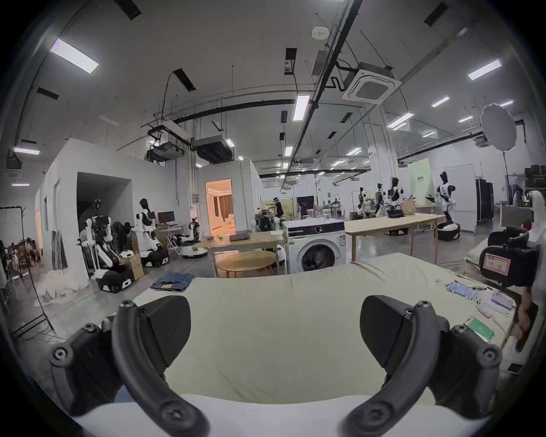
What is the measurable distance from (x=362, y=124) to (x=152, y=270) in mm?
9293

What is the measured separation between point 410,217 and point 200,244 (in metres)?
2.719

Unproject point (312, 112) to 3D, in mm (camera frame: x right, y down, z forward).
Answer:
(1071, -2951, 3766)

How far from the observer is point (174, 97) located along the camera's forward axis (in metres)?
3.802

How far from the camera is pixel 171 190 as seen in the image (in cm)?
536.3

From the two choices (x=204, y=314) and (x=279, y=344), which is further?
(x=204, y=314)

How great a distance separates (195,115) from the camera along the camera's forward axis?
10.811 ft

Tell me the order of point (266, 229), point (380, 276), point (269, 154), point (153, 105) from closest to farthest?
point (380, 276) → point (266, 229) → point (153, 105) → point (269, 154)

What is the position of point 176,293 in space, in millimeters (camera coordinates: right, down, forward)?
(-596, 456, 811)

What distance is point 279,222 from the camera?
2.965m

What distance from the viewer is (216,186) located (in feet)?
22.098

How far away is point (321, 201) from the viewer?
25.837 ft

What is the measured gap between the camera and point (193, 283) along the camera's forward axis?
0.995 m

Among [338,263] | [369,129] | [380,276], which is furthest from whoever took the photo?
[369,129]

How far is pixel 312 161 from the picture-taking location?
810.4cm

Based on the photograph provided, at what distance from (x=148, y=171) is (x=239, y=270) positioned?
503.5 centimetres

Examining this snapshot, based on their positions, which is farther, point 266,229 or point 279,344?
point 266,229

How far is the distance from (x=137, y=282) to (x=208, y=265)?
1.475 metres

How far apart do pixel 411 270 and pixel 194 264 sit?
3.552 m

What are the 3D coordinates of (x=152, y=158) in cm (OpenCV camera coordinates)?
(-434.3, -219.3, 449.0)

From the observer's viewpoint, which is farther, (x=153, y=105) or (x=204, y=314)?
(x=153, y=105)

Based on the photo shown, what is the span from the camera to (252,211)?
6.400 metres

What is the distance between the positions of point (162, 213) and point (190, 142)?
2904mm
